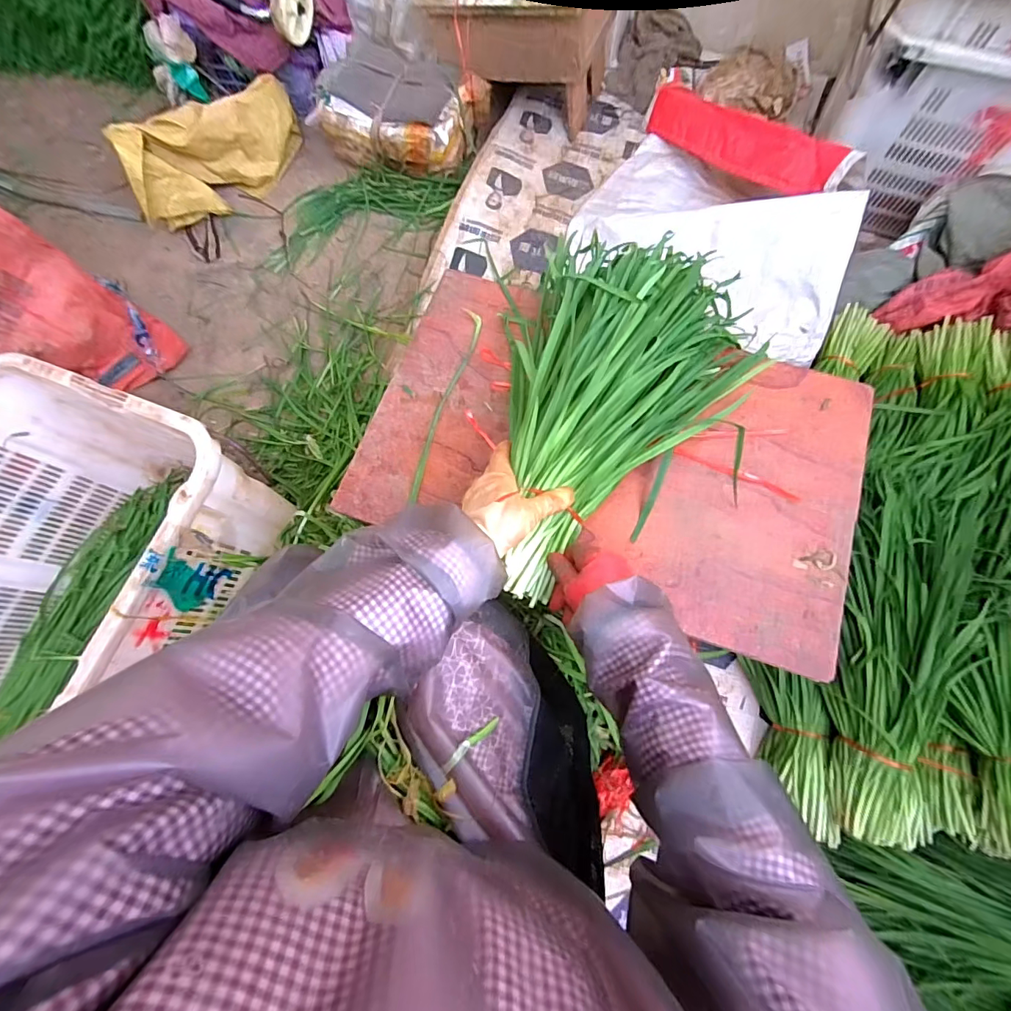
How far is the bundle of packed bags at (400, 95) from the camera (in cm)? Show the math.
Edge pixels: (314, 116), (468, 116)
True size ≈ 39.4 cm
Size in the image = 468 − 314 = 154 px
Focal length ≈ 460 px
Distance from the camera = focal length × true size ÷ size in the image = 460 × 39.4 ÷ 154 = 117.7 cm
